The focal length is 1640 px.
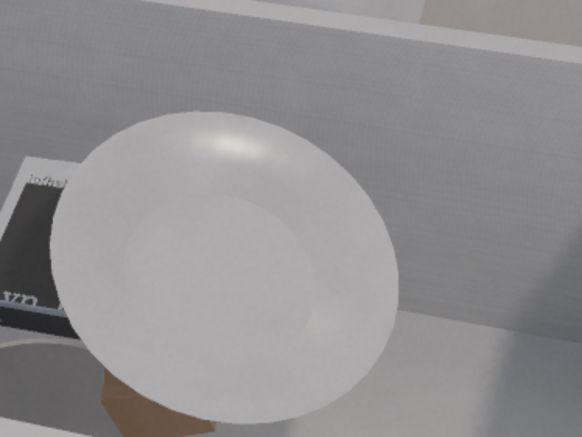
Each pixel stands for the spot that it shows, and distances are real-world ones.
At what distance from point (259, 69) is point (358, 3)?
0.218 ft

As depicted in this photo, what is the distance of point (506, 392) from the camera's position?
80.8cm

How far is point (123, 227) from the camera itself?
0.694 m

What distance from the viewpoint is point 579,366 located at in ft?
2.694

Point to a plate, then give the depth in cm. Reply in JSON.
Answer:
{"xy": [224, 268], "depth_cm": 70.0}

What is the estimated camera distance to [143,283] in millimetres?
686

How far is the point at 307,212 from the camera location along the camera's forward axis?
0.720 metres

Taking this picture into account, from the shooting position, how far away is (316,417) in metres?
0.797

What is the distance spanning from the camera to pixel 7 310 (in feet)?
2.341

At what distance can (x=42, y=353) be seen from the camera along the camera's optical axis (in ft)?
2.544

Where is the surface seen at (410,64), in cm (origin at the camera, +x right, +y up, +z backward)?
(5.5, 7.1, -76.1)

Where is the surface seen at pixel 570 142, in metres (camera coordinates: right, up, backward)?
(0.129, 0.035, -0.761)
